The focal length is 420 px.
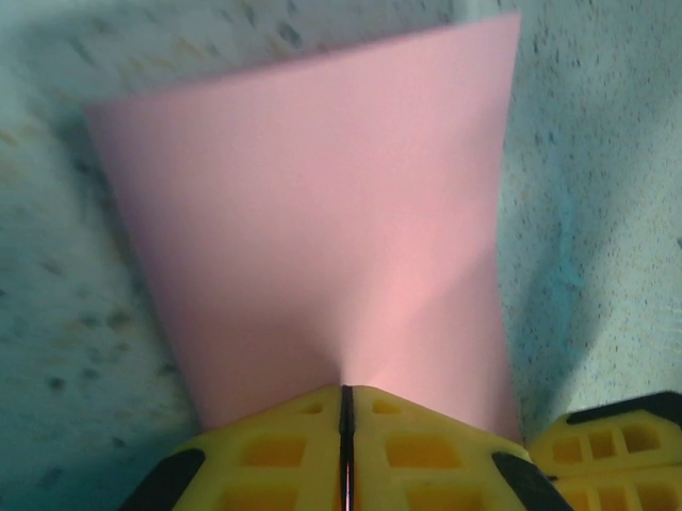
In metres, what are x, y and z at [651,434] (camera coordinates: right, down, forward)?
(0.102, 0.059, 0.135)

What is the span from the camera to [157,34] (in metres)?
0.063

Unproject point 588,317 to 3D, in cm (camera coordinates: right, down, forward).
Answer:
(11.7, 3.0, 19.5)

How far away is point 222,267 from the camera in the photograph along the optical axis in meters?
0.074

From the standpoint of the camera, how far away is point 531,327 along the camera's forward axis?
0.156 meters

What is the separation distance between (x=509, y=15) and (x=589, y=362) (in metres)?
0.165

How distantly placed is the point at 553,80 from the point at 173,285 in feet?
0.479

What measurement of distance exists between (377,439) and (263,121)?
58 millimetres

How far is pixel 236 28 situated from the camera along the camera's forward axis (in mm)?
71

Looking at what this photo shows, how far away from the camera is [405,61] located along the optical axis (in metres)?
0.097

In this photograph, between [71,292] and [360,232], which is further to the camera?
[360,232]

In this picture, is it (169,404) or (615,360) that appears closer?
(169,404)

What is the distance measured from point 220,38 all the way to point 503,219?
0.101 metres

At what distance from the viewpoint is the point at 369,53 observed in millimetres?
90

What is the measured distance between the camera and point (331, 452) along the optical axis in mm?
63

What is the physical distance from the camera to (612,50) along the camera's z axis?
0.582 ft

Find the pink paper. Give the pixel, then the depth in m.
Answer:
[320, 213], 0.086 m

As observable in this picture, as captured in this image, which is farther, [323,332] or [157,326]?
[323,332]
